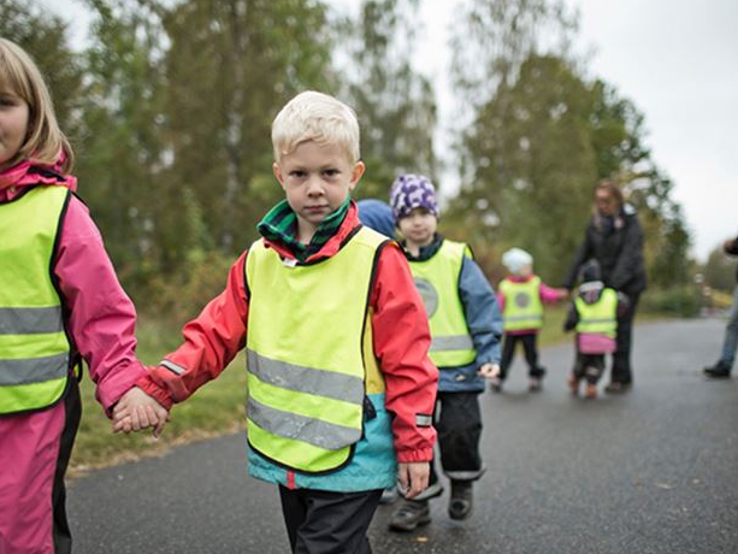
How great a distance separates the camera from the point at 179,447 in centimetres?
564

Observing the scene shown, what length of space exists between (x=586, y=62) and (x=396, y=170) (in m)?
9.04

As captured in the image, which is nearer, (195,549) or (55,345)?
(55,345)

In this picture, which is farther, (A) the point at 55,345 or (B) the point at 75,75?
(B) the point at 75,75

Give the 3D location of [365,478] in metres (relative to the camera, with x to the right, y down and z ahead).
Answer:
(-0.01, 0.66, 2.38)

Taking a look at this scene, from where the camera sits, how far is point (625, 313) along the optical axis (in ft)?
27.8

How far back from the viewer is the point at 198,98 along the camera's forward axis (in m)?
18.1

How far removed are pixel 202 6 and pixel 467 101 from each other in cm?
1392

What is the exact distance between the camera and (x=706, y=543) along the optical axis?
365cm

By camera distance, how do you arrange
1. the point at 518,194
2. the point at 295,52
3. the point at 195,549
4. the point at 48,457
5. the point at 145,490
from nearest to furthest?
the point at 48,457
the point at 195,549
the point at 145,490
the point at 295,52
the point at 518,194

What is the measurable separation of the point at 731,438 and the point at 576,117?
87.6 feet

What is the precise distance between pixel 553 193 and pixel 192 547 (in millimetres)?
28601

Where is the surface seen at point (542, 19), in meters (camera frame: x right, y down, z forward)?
(6.90, -10.23, 28.69)

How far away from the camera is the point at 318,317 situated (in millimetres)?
2396

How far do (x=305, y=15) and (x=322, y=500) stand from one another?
17994 millimetres

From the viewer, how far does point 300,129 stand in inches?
93.9

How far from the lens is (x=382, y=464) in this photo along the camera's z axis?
242 centimetres

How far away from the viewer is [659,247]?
4326 centimetres

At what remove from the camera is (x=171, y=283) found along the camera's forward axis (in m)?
16.4

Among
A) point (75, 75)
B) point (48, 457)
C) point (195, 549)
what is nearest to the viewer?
point (48, 457)

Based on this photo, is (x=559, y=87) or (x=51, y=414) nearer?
(x=51, y=414)

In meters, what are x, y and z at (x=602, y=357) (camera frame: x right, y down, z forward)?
(2.70, 0.93, 8.35)

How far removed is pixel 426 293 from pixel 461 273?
0.71 feet
